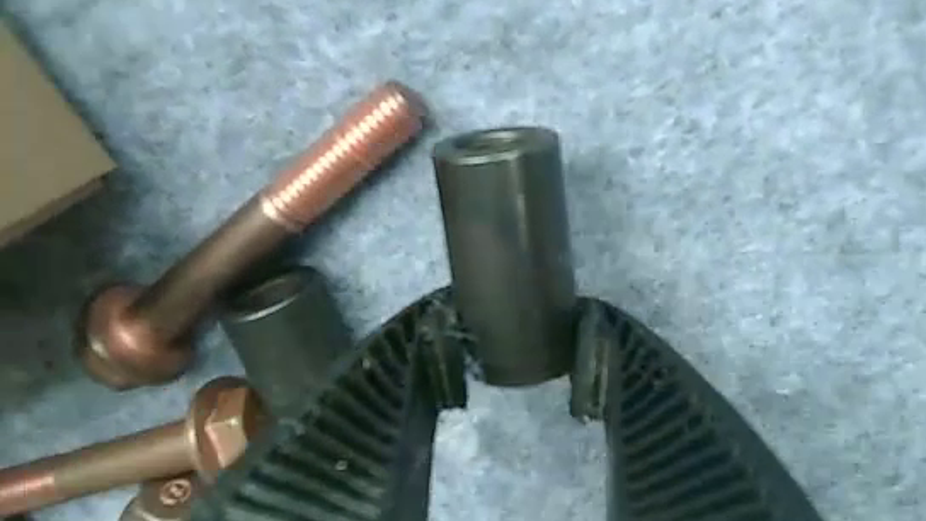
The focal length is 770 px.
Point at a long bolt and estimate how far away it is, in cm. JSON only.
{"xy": [138, 332], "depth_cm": 12.9}
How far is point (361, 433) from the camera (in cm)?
9.2
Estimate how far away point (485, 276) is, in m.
0.108
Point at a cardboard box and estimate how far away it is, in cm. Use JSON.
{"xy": [55, 162], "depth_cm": 11.5}
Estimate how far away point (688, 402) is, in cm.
9.9
